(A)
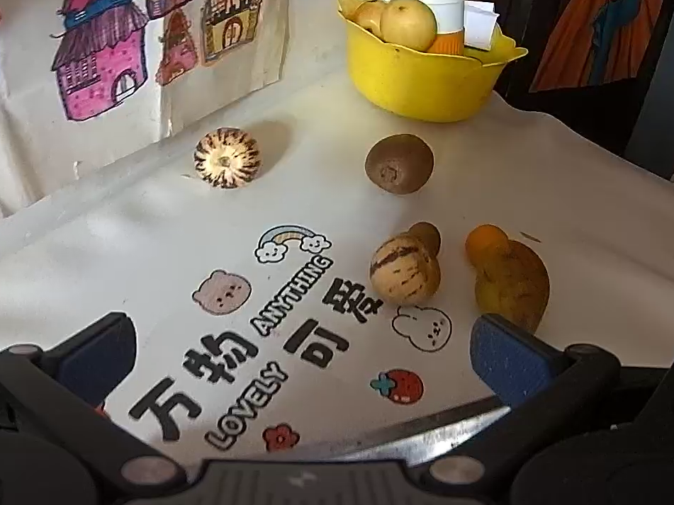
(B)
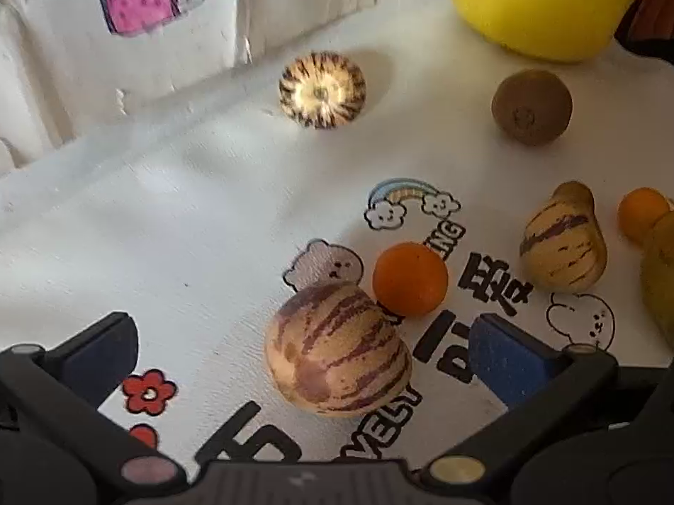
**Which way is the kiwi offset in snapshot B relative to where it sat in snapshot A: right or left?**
right

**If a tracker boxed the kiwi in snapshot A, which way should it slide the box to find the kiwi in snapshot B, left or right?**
right

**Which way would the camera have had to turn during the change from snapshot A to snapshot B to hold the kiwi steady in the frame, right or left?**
right

